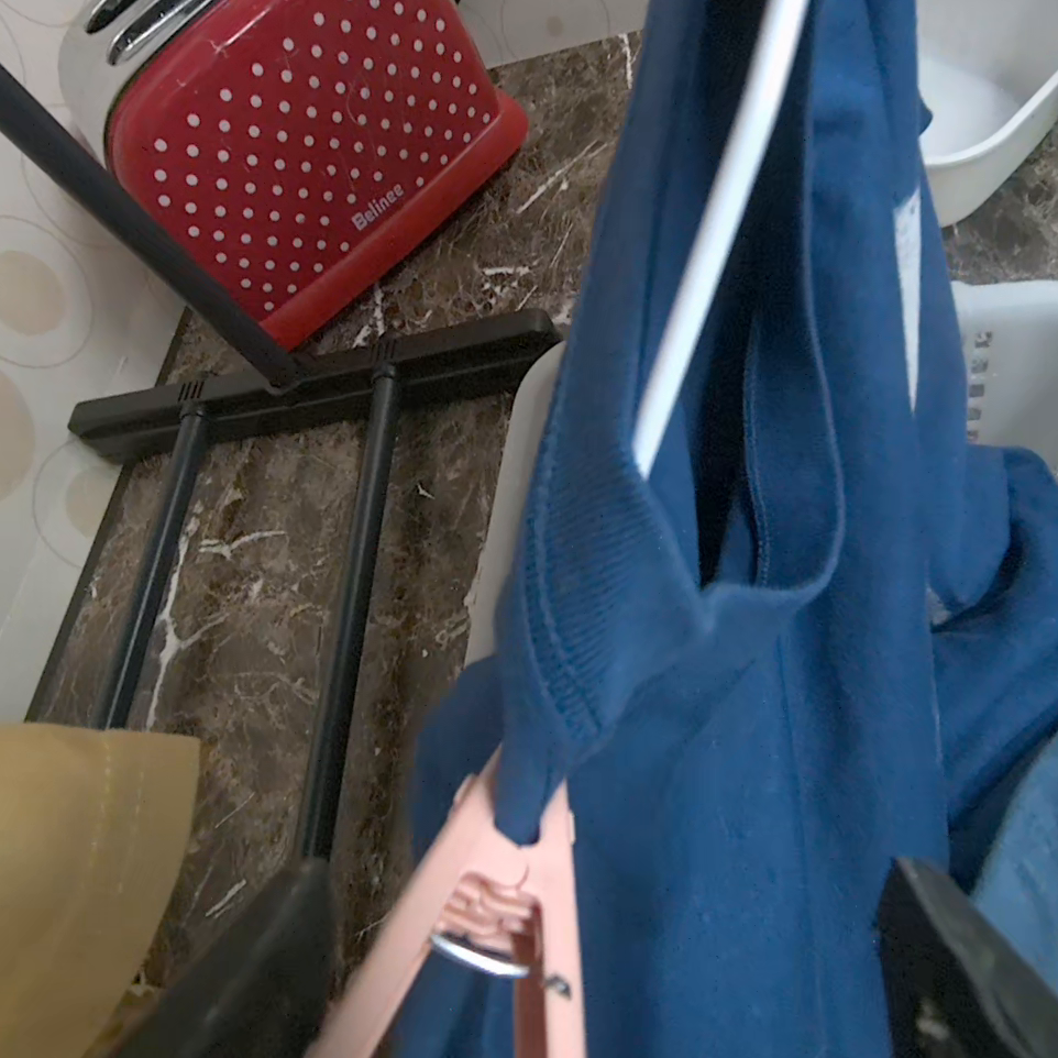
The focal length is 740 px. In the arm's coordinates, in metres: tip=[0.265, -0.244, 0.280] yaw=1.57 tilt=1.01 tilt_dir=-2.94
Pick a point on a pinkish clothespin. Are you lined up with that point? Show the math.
Pinkish clothespin: at (476, 916)
Where the gripper would land if it went straight down: (737, 901)
Error right in the image ≈ -0.019 m
Error up in the image ≈ -0.002 m
Image right, in the arm's axes = (cos(yaw), sin(yaw)) = (cos(1.57), sin(1.57)) = (0.001, 1.000)
Image up, in the arm's axes = (-sin(yaw), cos(yaw)) = (-1.000, 0.001)
Move = error right * image right + error up * image up = -0.019 * (0.001, 1.000) + (-0.002) * (-1.000, 0.001) = (0.002, -0.019) m
Target = tip + move = (0.265, -0.244) + (0.002, -0.019) = (0.267, -0.263) m
Distance to move = sqrt(0.002^2 + (-0.019)^2) = 0.019 m
Lined up (within 0.02 m)? 0.019 < 0.02, so yes
